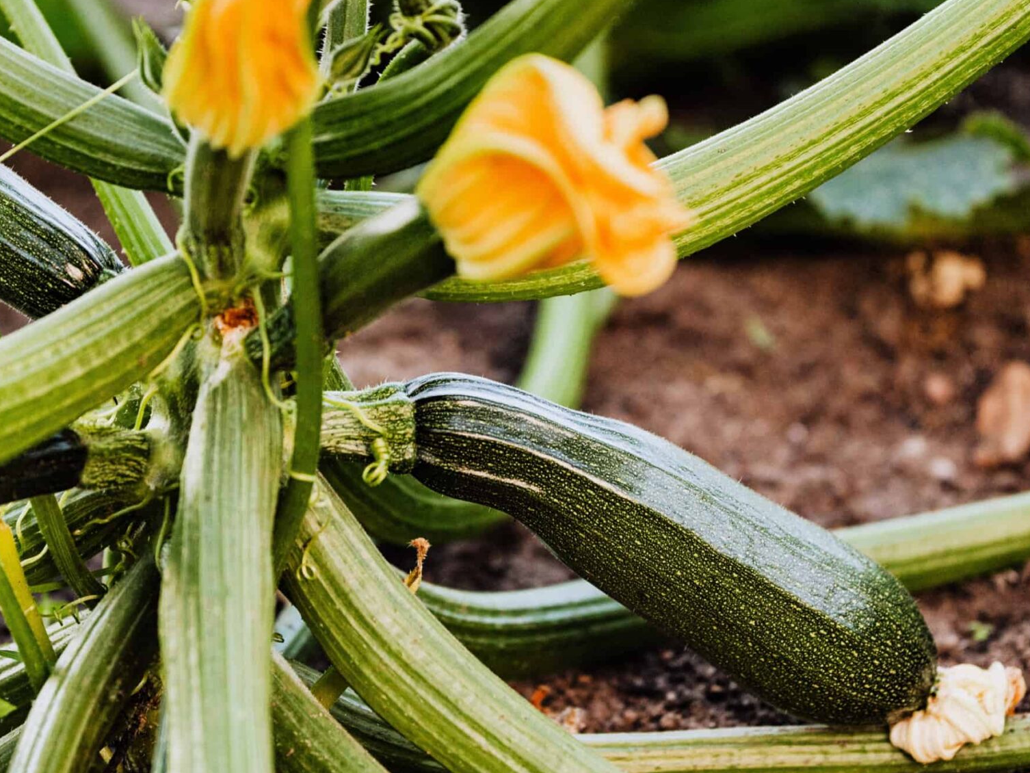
Q1. How wide does the young zucchini fruit at x=683, y=546 measure? I need it in cm. No need to be exact. Say it as you would aloud.
A1. five centimetres

Q2. Roughly how long would you say the young zucchini fruit at x=683, y=546 is? I need it in cm. No need to be exact. Say it as you would aloud.
A2. twenty centimetres

Q3. Where along the depth axis is the open yellow flower at x=258, y=19, counting from the camera? I need it in cm. No need to be exact. Say it as you would aloud.
A3. fifty-four centimetres

